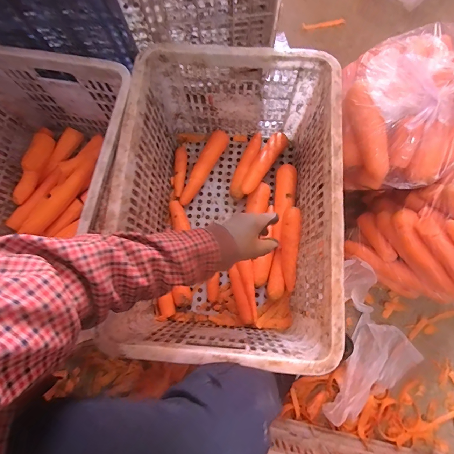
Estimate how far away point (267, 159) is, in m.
0.64
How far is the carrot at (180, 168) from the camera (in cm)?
70.2
